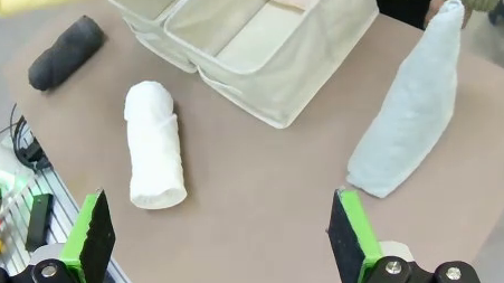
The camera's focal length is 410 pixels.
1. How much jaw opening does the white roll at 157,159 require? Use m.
0.081 m or so.
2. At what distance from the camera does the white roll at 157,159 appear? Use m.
Roughly 0.591 m from the viewpoint.
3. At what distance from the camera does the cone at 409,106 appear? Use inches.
The cone at 409,106 sits about 16.8 in away.
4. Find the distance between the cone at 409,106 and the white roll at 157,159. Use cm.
Looks like 35.7 cm.
